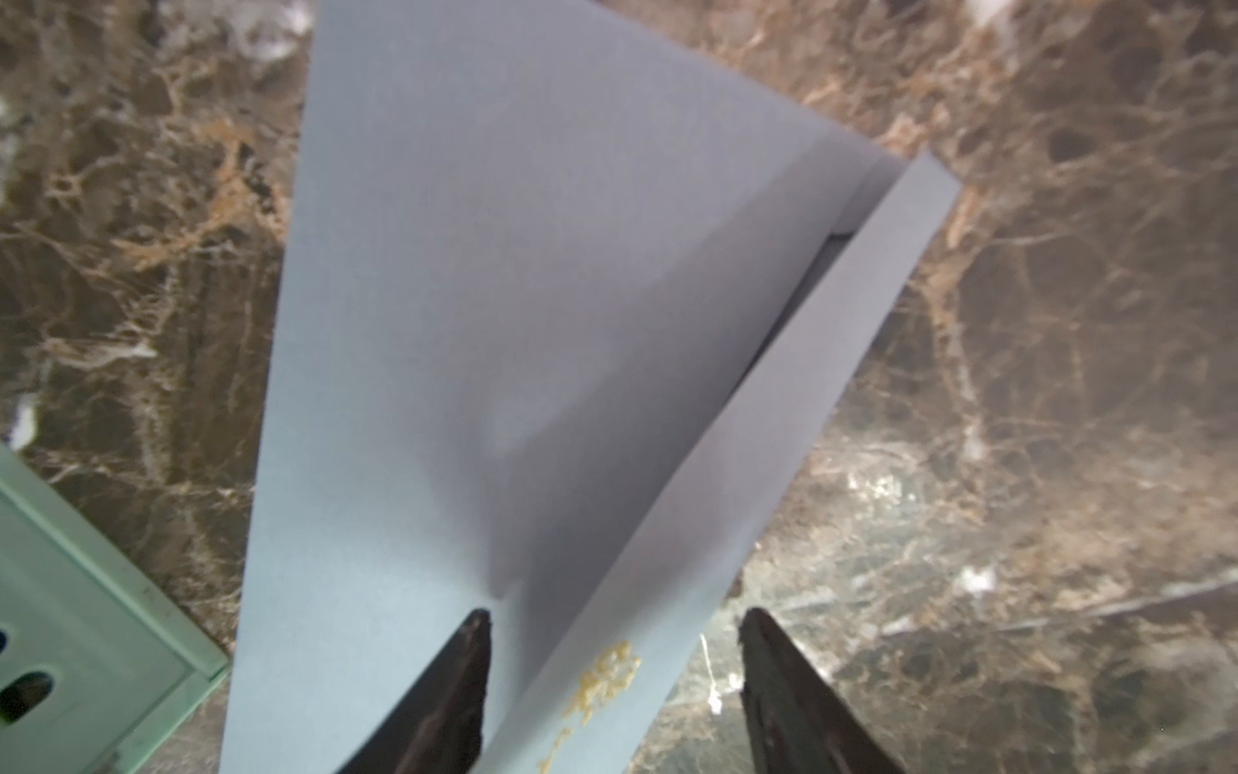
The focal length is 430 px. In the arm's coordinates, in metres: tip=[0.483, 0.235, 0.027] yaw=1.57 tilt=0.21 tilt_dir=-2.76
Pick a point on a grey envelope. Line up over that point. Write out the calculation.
Grey envelope: at (574, 216)
Spot straight below the gripper: (617, 635)
Gap right in the picture: about -0.008 m
Gap up in the picture: about 0.081 m
Picture right, in the arm's axes = (cos(yaw), sin(yaw)) = (cos(1.57), sin(1.57)) = (0.001, 1.000)
Picture up, in the arm's axes = (-sin(yaw), cos(yaw)) = (-1.000, 0.001)
Move = gap right * picture right + gap up * picture up = -0.008 * (0.001, 1.000) + 0.081 * (-1.000, 0.001) = (-0.081, -0.008) m
Target = tip + move = (0.483, 0.235) + (-0.081, -0.008) = (0.402, 0.227) m
Distance to move = sqrt((-0.081)^2 + (-0.008)^2) = 0.081 m
Already lined up (within 0.02 m)? 0.081 >= 0.02, so no
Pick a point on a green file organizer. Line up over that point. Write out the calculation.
Green file organizer: at (109, 667)
Spot straight below the gripper: (617, 635)
Gap right in the picture: about -0.116 m
Gap up in the picture: about -0.011 m
Picture right, in the arm's axes = (cos(yaw), sin(yaw)) = (cos(1.57), sin(1.57)) = (0.001, 1.000)
Picture up, in the arm's axes = (-sin(yaw), cos(yaw)) = (-1.000, 0.001)
Move = gap right * picture right + gap up * picture up = -0.116 * (0.001, 1.000) + (-0.011) * (-1.000, 0.001) = (0.011, -0.116) m
Target = tip + move = (0.483, 0.235) + (0.011, -0.116) = (0.494, 0.119) m
Distance to move = sqrt(0.011^2 + (-0.116)^2) = 0.117 m
Already lined up (within 0.02 m)? 0.117 >= 0.02, so no
